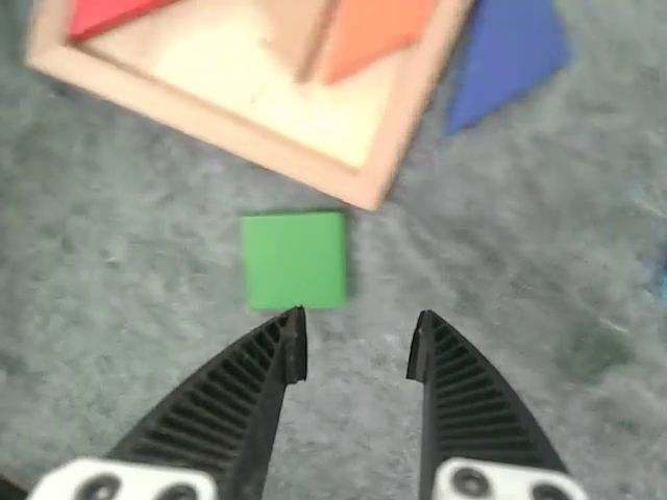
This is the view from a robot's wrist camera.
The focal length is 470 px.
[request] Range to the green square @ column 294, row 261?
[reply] 17.4 cm.
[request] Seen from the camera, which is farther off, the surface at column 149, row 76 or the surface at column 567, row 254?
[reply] The surface at column 567, row 254.
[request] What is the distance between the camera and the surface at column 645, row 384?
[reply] 19.9 cm.
